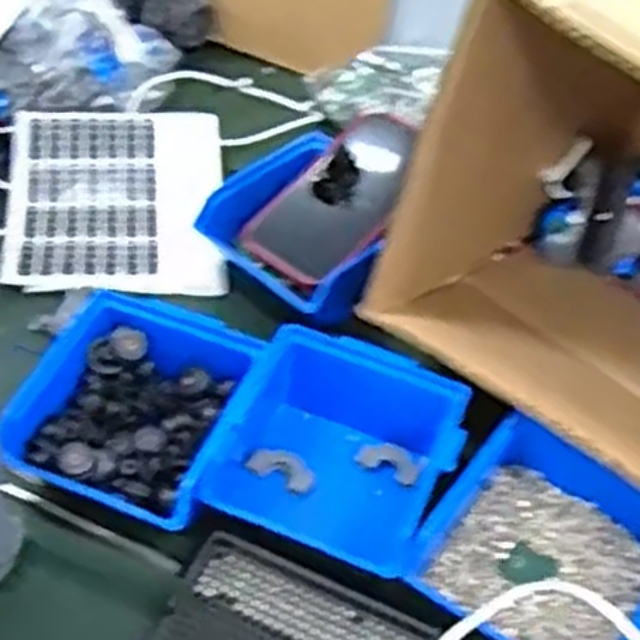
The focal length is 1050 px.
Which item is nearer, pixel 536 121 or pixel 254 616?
pixel 254 616

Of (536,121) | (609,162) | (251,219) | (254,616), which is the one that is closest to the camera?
(254,616)

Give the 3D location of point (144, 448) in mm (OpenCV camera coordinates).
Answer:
(-107, 78, 626)

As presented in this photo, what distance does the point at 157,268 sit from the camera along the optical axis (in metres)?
0.76

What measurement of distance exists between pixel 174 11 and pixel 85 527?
21.14 inches

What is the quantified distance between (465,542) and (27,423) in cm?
26.1

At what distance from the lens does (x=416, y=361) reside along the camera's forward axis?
66.6 cm

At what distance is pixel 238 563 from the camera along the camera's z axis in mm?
581

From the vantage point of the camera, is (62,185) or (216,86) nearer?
(62,185)

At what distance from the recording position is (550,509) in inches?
24.29

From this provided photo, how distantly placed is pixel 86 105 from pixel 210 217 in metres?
0.21

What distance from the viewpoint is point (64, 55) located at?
33.62 inches

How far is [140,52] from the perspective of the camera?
0.89 meters

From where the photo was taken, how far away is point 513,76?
0.60 metres

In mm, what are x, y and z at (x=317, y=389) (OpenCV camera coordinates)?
(-2, 44, 655)

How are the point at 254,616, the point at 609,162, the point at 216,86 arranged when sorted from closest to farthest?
the point at 254,616 → the point at 609,162 → the point at 216,86

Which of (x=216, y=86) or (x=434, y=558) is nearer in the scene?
(x=434, y=558)

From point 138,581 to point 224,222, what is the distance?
11.11 inches

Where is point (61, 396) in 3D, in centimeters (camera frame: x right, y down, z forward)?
(-15.5, 4.6, 61.4)

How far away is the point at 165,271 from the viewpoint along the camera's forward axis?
2.500 feet

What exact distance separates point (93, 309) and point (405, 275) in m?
0.19

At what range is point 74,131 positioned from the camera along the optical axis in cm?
84.9

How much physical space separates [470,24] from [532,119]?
0.436ft
